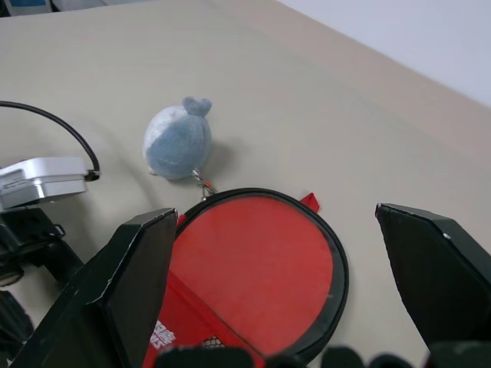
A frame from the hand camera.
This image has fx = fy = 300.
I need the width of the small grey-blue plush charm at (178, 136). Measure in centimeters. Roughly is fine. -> approximately 7 centimeters
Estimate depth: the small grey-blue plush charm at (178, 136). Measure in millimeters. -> approximately 297 millimeters
